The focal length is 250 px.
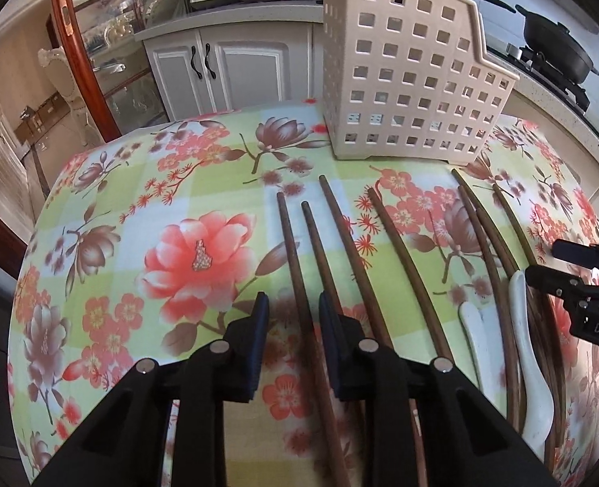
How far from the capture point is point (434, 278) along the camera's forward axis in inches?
5.36

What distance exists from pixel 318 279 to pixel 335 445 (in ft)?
0.301

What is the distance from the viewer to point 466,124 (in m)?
0.149

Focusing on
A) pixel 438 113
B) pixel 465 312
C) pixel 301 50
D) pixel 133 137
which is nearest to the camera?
pixel 465 312

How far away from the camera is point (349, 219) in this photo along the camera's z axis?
0.159 metres

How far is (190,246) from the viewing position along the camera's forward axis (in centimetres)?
14.9

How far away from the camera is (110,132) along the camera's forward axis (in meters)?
0.805

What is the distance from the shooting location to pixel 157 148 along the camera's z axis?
20.6cm

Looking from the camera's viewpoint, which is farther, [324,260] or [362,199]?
[362,199]

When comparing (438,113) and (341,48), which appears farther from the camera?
(438,113)

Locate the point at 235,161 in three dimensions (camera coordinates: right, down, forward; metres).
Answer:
(-0.052, -0.066, 0.189)

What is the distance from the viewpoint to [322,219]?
159 millimetres

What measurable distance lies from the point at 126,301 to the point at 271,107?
227 millimetres

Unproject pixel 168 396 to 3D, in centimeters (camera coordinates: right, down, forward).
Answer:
(-4.2, 5.0, 6.1)

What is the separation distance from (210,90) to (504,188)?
847 mm

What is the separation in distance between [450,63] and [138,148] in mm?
290

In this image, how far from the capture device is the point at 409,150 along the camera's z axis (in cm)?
17.7

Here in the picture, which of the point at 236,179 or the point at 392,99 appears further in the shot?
the point at 236,179

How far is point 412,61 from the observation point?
0.364 ft

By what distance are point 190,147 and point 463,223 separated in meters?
0.241

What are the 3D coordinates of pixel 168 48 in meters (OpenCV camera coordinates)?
(-0.457, -0.684, 0.576)

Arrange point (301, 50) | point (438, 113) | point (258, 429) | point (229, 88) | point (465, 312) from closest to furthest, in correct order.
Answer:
point (258, 429) < point (465, 312) < point (438, 113) < point (301, 50) < point (229, 88)

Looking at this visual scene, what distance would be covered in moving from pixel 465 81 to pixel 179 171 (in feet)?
0.769
